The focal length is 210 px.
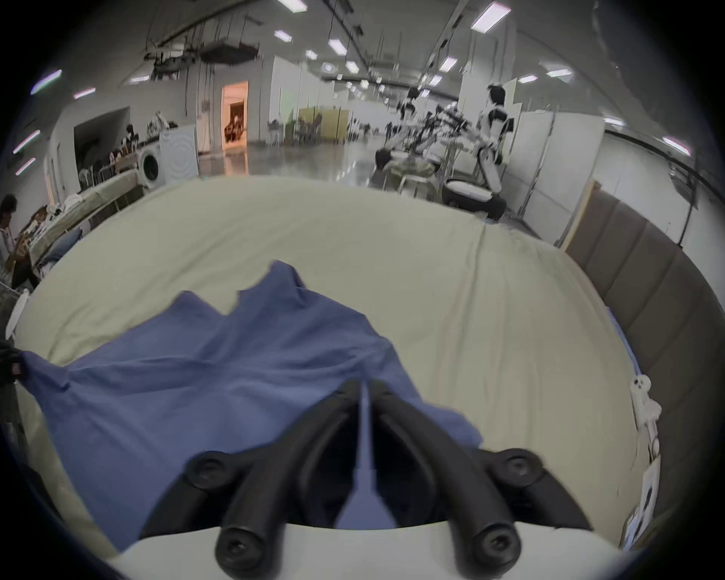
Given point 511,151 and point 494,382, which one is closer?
point 494,382

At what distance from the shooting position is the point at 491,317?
0.300 metres

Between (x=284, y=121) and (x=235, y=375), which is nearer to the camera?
(x=235, y=375)

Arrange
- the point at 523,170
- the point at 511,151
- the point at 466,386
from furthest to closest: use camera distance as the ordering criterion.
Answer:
1. the point at 511,151
2. the point at 523,170
3. the point at 466,386

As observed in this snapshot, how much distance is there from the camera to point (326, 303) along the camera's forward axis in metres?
0.241

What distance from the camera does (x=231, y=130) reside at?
505.0cm

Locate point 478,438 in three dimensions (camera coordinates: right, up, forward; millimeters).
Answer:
(113, -145, 158)

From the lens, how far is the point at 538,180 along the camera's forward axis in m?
1.998

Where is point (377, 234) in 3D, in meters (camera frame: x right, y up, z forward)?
(0.033, 0.118, 0.448)

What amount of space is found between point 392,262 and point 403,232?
0.457 feet

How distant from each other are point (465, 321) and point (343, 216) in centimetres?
36.2

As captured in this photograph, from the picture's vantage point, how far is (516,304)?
33.6cm

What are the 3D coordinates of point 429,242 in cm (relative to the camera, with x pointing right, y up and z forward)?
(15.0, 10.5, 45.7)

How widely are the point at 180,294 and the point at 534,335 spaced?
1.834ft

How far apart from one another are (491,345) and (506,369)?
4.1cm

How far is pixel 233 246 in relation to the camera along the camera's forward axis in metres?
0.348

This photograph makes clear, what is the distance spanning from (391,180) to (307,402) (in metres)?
1.335

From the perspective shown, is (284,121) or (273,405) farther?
(284,121)

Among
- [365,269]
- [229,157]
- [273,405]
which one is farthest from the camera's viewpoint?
[229,157]

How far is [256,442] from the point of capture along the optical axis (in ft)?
0.397

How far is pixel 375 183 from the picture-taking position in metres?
2.695

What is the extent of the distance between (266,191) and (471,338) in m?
0.681

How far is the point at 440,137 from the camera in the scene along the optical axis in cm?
350.2
